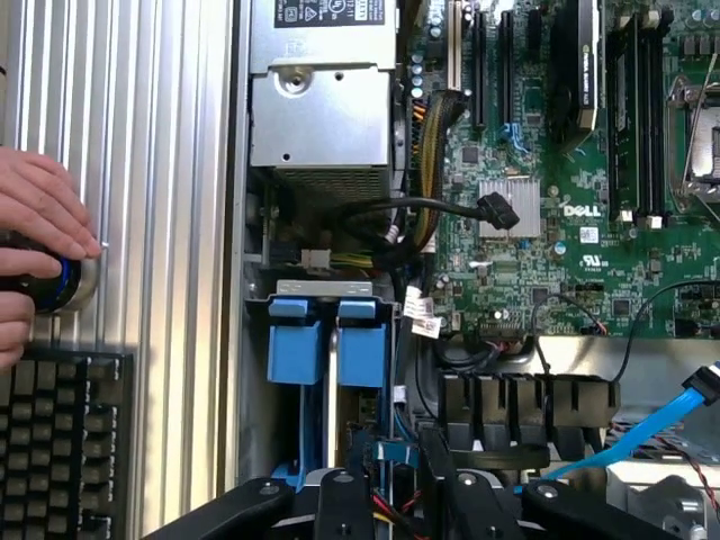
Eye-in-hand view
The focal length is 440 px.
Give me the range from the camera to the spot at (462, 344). 33.3 centimeters
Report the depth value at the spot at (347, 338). 20.3 centimeters
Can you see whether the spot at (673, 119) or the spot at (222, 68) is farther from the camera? the spot at (222, 68)
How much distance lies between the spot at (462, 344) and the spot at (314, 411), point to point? 14.8 centimeters
